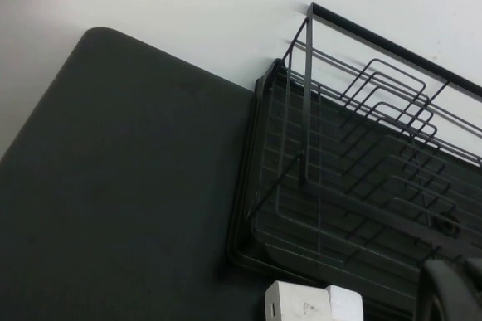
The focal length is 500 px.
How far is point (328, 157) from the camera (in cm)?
67.1
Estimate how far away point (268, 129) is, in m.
0.636
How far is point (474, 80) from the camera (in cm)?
71.2
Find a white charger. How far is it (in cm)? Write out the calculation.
Position in the image: (304, 314)
Edges: (265, 311), (363, 318)
Size in the image = √((363 − 265)² + (318 − 311)²) = 98 px
Actual size ≈ 9.6 cm
Distance = focal length × actual size / size in the image = 500 × 9.6 / 98 = 49.0 cm
